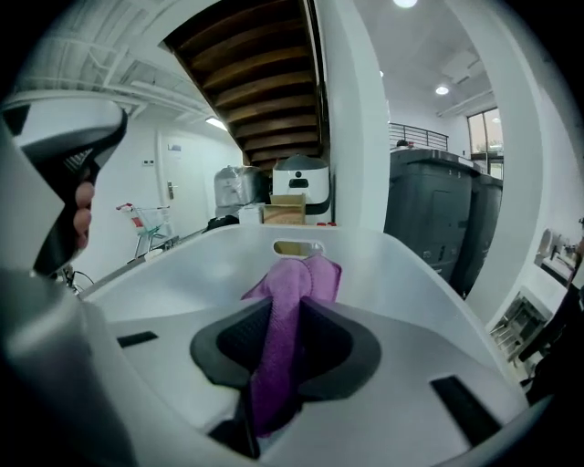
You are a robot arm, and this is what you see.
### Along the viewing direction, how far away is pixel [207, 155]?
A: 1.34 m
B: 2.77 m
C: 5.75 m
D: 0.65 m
B

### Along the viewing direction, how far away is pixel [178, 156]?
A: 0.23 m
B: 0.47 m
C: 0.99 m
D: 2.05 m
D

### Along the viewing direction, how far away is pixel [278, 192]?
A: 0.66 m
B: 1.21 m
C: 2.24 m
B

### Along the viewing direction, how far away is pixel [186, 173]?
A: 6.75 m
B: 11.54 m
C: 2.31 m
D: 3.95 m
C

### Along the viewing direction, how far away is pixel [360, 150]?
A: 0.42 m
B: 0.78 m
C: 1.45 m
A

